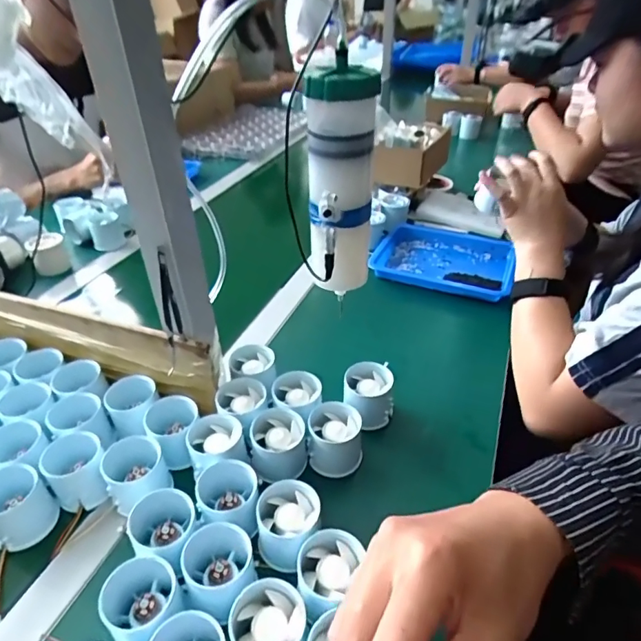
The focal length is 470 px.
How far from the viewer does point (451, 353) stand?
718 millimetres

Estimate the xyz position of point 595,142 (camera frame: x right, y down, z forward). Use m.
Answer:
(0.636, -0.411, 1.094)

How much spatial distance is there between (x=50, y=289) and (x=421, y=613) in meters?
0.83

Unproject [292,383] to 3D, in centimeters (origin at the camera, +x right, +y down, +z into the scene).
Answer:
(-3.0, 6.9, 51.6)

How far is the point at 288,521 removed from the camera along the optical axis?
38.7cm

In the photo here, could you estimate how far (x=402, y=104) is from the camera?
251.3 centimetres

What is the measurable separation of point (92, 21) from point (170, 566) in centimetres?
39.1

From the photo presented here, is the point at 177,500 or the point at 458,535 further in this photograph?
the point at 177,500

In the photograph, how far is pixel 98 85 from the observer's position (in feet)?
1.16

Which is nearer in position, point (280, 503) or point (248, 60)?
point (280, 503)

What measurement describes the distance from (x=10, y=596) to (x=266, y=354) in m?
0.33

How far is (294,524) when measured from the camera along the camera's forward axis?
384 mm

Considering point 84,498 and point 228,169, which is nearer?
point 84,498

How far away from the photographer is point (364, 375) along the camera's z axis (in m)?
0.53

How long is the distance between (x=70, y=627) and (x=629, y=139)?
2.458 ft

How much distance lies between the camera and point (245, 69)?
2043mm

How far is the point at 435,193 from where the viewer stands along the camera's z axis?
1.01m

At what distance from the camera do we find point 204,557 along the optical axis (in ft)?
1.27

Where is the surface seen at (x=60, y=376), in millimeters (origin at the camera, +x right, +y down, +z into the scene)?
(-289, 62, 527)

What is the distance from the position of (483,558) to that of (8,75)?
21.23 inches

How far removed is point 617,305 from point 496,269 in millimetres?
336

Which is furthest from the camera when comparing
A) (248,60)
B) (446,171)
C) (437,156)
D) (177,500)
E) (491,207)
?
(248,60)

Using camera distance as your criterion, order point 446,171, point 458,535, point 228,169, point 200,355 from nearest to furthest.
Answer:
point 458,535 → point 200,355 → point 228,169 → point 446,171
